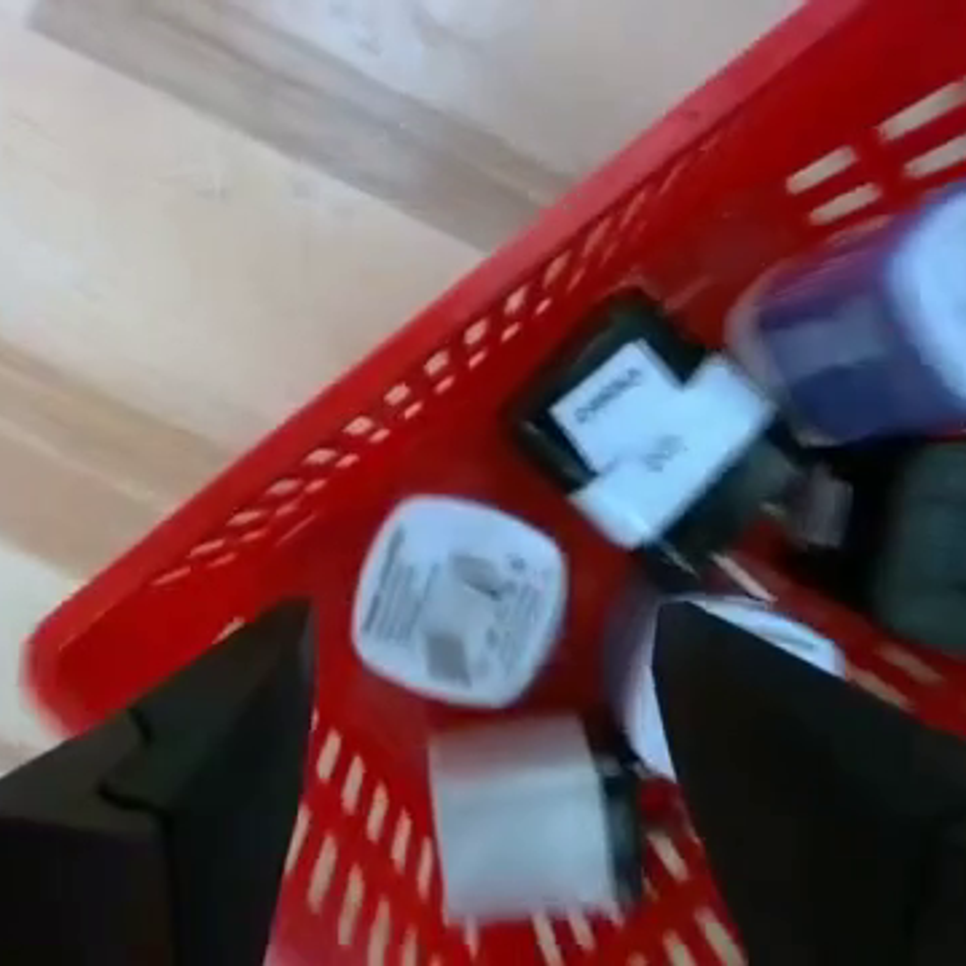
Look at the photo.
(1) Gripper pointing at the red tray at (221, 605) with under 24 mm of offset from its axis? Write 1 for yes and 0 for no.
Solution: 0
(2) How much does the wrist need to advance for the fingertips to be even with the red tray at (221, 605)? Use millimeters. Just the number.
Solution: 37
